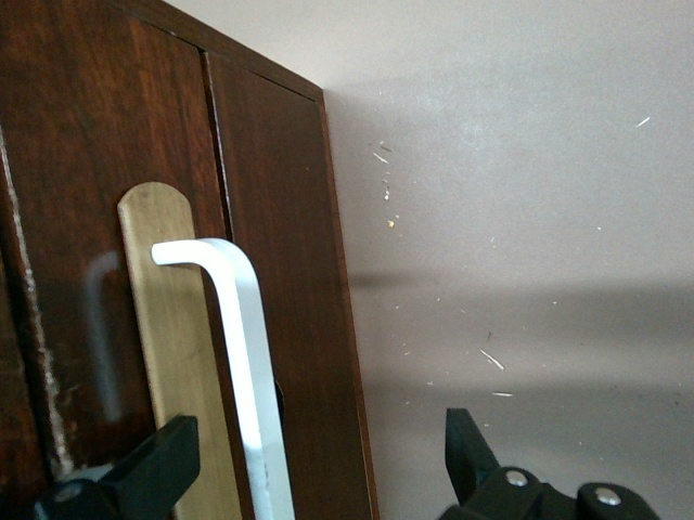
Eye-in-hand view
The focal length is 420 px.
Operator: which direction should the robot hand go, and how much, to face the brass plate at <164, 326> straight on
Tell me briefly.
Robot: Shift it 5 centimeters to the left and 4 centimeters up.
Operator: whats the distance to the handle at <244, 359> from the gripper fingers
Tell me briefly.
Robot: Something like 5 centimeters.
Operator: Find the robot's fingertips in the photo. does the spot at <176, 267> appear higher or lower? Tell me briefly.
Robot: In the photo, the spot at <176, 267> appears higher than the robot's fingertips.
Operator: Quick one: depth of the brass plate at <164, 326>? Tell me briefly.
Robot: 14 centimeters from the camera.
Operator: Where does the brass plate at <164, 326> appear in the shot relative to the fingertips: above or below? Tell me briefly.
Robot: In the shot, the brass plate at <164, 326> is above the fingertips.
